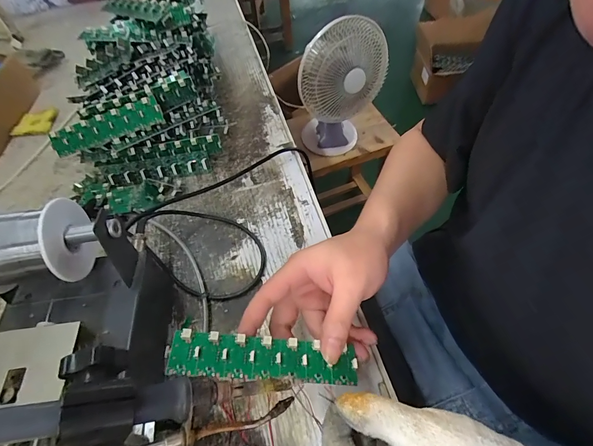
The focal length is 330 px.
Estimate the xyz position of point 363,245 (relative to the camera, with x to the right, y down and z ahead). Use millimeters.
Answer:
(57, 20, 286)

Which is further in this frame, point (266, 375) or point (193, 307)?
point (193, 307)

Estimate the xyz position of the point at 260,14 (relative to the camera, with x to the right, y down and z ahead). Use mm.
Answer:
(-191, -1117, 1787)

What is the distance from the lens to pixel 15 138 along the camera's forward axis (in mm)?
502

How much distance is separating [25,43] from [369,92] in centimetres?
72.0

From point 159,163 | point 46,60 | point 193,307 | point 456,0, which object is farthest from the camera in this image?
point 456,0

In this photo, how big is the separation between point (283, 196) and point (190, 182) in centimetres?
12.9

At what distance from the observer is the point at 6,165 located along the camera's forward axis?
475 millimetres

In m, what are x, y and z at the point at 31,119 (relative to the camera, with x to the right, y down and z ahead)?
(-0.414, -0.161, 0.521)

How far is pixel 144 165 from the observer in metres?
0.43

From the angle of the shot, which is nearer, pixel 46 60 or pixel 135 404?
pixel 135 404

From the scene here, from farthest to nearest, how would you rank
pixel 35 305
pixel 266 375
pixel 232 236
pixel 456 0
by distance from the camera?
pixel 456 0 → pixel 232 236 → pixel 35 305 → pixel 266 375

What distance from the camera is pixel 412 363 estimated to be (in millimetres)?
424

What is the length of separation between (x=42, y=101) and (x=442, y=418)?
68.8 centimetres

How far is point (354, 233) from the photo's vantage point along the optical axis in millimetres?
308

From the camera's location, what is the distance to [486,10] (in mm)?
1438

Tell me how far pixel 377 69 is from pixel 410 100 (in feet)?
2.73

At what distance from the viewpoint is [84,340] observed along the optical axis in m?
0.25

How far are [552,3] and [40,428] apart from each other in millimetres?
393

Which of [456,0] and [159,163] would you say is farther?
[456,0]

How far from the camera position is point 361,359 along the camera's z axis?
0.26m

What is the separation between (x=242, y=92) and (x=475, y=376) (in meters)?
0.50

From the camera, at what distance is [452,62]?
1461 millimetres
